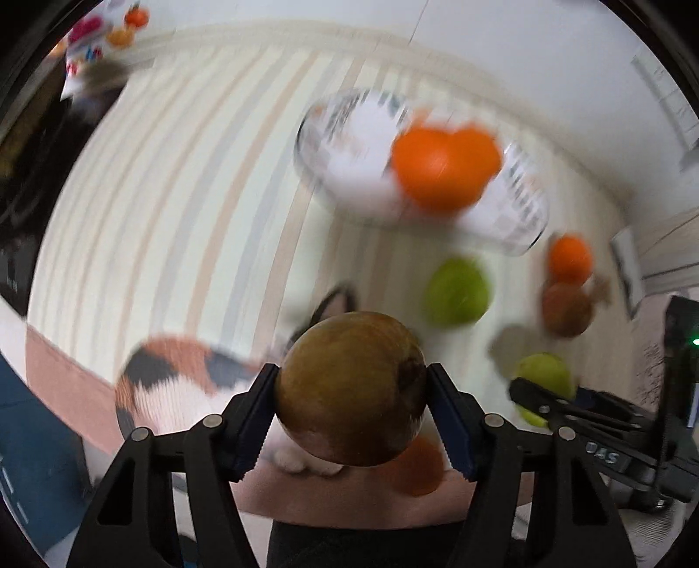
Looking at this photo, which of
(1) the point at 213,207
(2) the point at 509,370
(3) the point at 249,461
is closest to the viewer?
(3) the point at 249,461

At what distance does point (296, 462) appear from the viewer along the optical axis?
0.20m

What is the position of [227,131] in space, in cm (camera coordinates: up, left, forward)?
(17.9, 13.5, 23.0)

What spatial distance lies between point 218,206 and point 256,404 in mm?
202

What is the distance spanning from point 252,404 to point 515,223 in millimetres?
303

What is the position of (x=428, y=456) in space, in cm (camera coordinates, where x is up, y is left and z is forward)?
(-12.4, -5.9, 17.4)

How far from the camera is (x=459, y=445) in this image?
0.07m

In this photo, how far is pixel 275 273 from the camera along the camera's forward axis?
21.8 centimetres

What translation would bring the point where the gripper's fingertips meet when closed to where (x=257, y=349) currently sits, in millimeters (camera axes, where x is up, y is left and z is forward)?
(-9, 76, 76)

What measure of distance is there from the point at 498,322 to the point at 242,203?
0.901 ft

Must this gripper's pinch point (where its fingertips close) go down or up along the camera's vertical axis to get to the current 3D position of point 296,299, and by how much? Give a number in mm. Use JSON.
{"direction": "up", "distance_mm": 32}

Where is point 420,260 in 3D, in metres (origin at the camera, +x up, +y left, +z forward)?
(0.033, -0.063, 0.239)

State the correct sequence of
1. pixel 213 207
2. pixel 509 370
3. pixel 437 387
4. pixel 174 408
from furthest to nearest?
pixel 509 370, pixel 213 207, pixel 174 408, pixel 437 387

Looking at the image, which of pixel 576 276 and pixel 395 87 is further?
pixel 395 87

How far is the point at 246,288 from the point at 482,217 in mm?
241

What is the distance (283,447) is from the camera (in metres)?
0.20

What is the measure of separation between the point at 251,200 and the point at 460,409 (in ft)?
0.76

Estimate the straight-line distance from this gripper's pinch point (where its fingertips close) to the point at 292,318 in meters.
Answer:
0.10

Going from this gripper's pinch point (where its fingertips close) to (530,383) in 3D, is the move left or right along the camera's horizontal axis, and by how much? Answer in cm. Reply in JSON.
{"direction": "right", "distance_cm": 12.4}

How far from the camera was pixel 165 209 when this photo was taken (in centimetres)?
20.9

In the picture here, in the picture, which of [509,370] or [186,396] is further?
[509,370]

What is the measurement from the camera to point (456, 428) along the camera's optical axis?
7.3 cm

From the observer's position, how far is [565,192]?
300 mm

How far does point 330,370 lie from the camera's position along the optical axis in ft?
0.29

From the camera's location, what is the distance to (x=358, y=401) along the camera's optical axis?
0.08 metres

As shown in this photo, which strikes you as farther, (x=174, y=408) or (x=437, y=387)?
(x=174, y=408)

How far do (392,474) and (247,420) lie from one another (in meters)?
0.15
